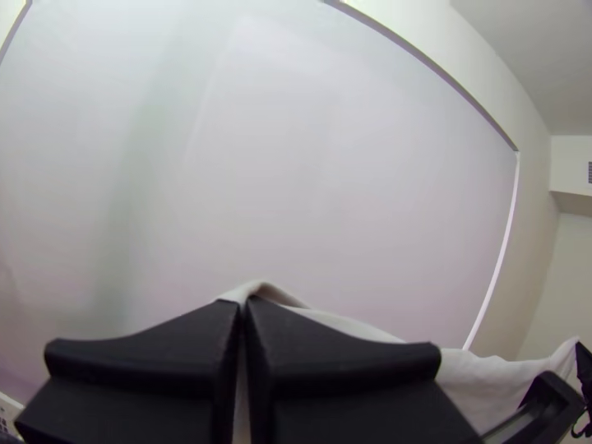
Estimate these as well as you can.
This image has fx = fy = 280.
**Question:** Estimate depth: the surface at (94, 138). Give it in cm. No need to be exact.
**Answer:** Depth: 50 cm.

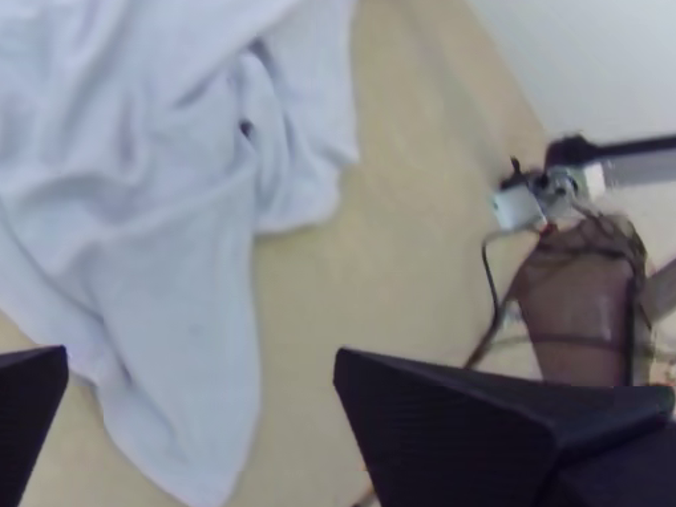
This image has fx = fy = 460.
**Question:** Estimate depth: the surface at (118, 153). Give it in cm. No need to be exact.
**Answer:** Depth: 29 cm.

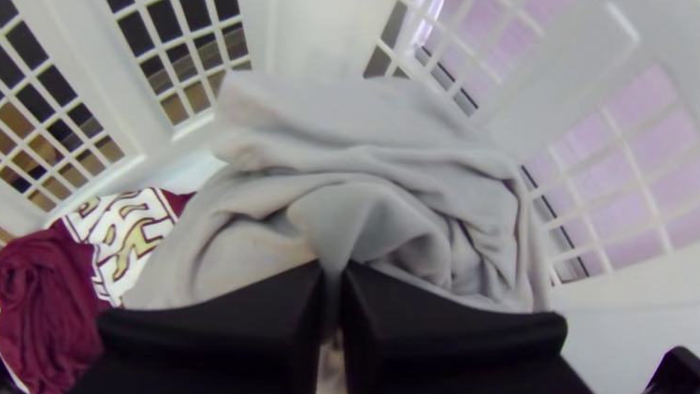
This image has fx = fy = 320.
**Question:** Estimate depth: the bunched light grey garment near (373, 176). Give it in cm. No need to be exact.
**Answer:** Depth: 11 cm.

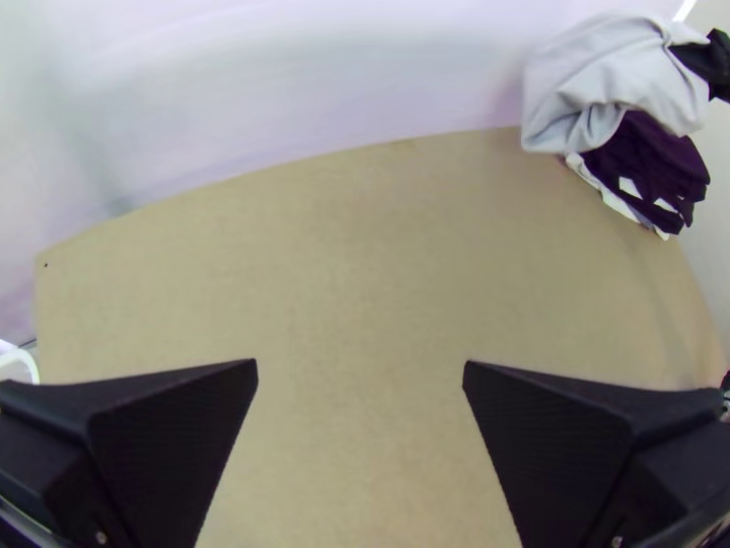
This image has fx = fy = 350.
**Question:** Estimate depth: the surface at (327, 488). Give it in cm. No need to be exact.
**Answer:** Depth: 31 cm.

